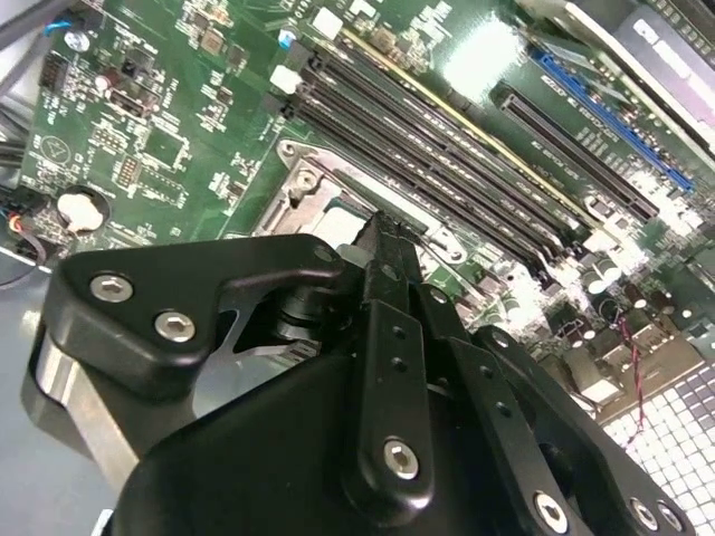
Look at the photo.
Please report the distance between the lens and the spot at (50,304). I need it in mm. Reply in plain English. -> From the lens, the spot at (50,304) is about 68 mm away.
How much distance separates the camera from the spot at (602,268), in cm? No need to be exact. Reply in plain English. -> The spot at (602,268) appears at a camera distance of 21 cm.
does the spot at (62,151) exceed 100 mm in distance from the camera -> Yes.
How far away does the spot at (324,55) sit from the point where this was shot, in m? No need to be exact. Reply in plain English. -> The spot at (324,55) sits 0.16 m from the camera.
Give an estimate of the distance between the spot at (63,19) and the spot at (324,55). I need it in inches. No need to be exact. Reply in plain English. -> A straight line from the spot at (63,19) to the spot at (324,55) would be 3 in long.
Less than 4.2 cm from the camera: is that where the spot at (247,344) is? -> No.
